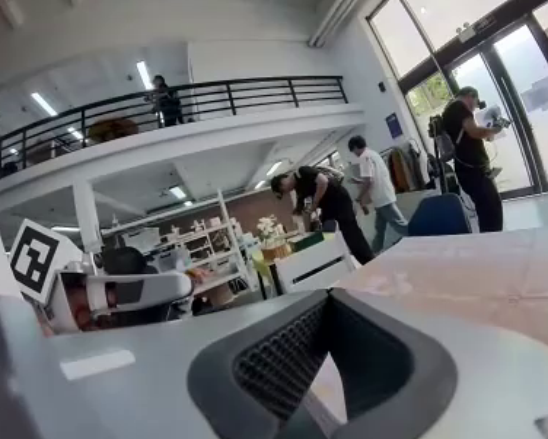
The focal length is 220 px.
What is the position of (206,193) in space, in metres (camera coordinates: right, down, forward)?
(-2.192, -0.803, 7.214)

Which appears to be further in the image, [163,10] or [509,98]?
[163,10]

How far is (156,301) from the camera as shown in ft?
0.759

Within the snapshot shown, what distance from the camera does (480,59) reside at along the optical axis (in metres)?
1.769

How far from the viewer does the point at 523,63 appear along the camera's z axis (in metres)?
1.231

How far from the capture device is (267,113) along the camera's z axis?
362.4 centimetres

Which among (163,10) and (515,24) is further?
(163,10)

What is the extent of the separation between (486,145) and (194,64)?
5563 mm

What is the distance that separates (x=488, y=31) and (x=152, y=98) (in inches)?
222.43

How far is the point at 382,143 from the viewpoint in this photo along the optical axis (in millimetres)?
3938

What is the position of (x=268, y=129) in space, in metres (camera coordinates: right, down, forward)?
(-0.134, -1.558, 3.685)

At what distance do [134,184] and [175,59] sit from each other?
309.1 cm

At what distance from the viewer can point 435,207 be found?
43.58 inches

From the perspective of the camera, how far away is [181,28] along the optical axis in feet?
11.955

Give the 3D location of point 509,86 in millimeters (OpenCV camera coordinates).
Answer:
(3161, -1767, 1567)

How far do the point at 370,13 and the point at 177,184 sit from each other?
19.635ft

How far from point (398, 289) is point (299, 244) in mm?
1182

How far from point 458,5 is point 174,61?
6.140 m

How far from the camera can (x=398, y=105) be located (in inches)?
127.47

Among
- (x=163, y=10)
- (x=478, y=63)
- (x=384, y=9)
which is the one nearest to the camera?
(x=478, y=63)

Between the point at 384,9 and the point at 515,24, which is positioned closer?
the point at 515,24

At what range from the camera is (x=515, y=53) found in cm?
127.0

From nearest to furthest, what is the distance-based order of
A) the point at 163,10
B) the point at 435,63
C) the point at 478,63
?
the point at 478,63 → the point at 435,63 → the point at 163,10
